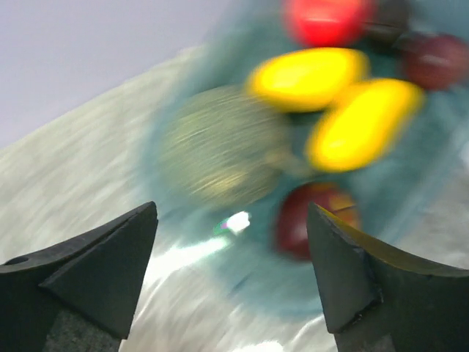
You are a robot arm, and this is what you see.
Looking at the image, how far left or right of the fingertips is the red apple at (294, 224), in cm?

5.7 cm to the right

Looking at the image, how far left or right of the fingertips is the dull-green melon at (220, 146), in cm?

1.3 cm to the left

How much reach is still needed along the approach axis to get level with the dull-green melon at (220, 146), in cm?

9.5 cm

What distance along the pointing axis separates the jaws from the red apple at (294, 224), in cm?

5.9 cm

